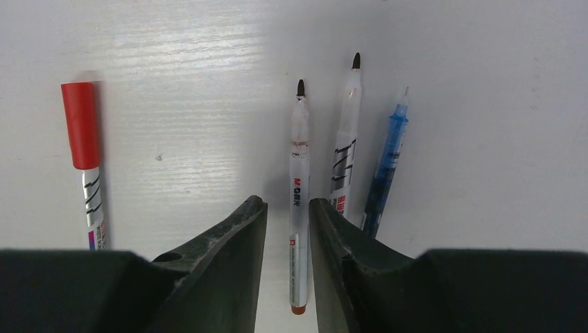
**Question:** what's the real distance the point at (515, 79) to the point at (298, 300)
Measure in centimeters. A rough figure will do. Number only.
**Answer:** 16

**Question:** what's the real distance the point at (360, 17) to the point at (403, 24)
Measure in centimeters. A rough figure will do. Number only.
**Answer:** 2

**Question:** what's the real distance the point at (220, 119) to the point at (405, 127)
Measure in centimeters. A rough figure will do. Number only.
**Answer:** 9

**Question:** Of the point at (242, 163) and the point at (360, 17), is the latter farther from the camera? Answer yes or no.
**Answer:** No.

